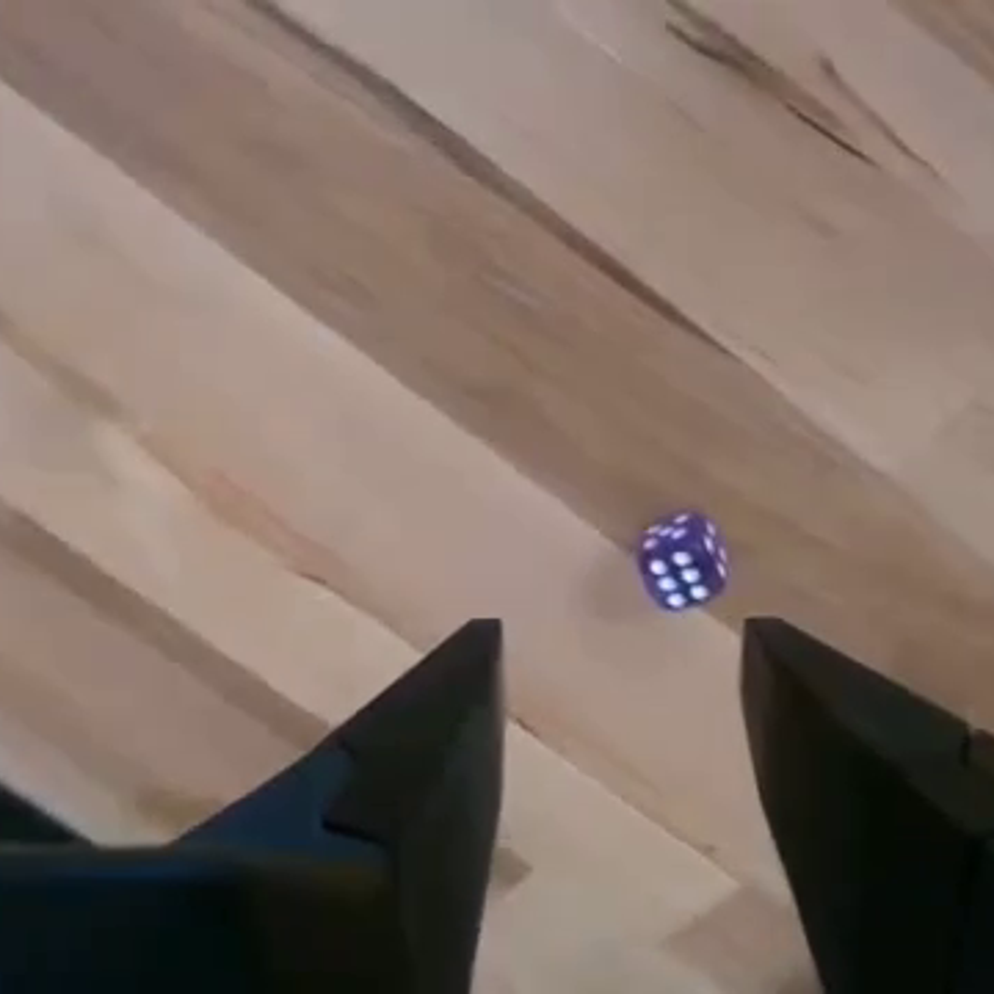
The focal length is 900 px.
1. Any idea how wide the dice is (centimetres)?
1.7 cm
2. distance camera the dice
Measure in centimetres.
17.5 cm
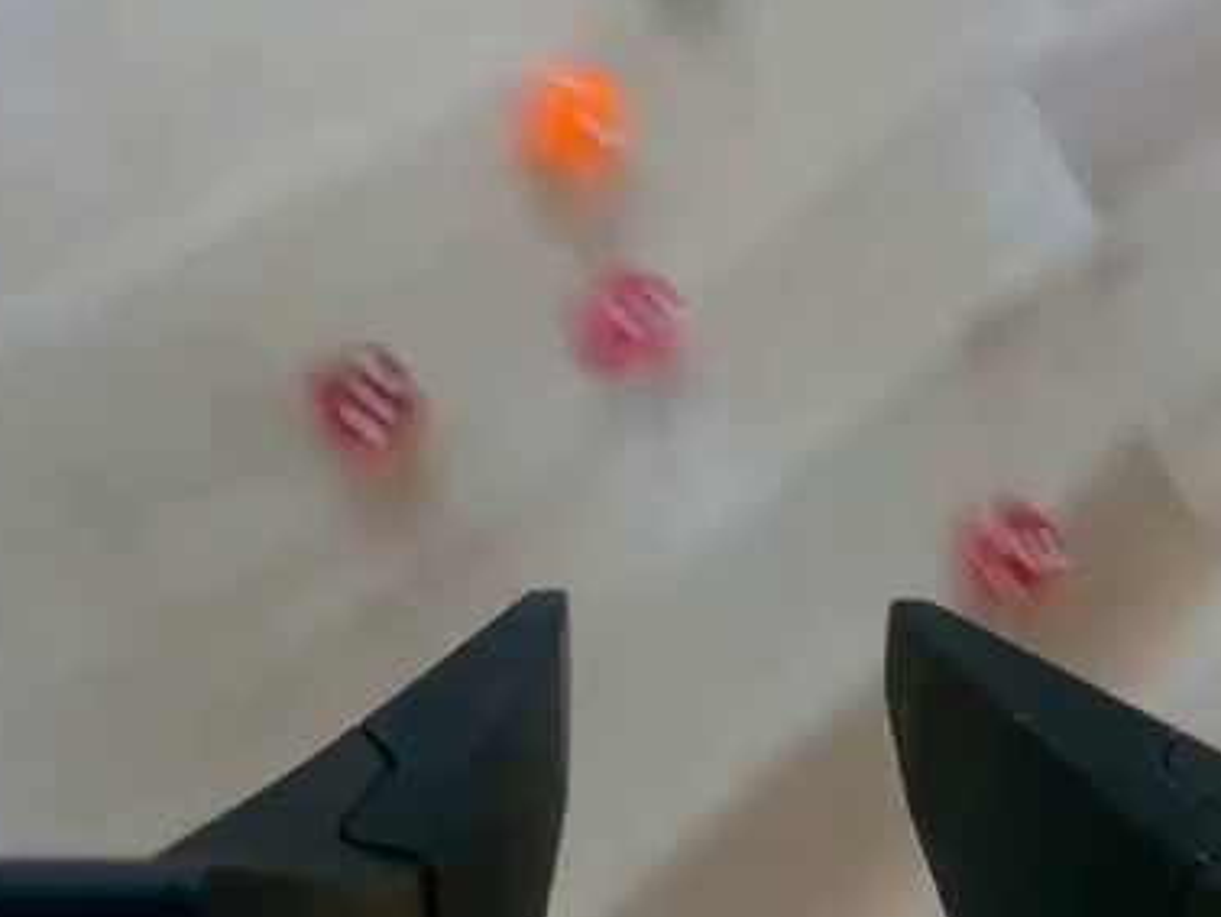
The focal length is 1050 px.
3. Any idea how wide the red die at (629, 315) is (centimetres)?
2.0 cm
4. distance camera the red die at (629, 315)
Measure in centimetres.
19.6 cm
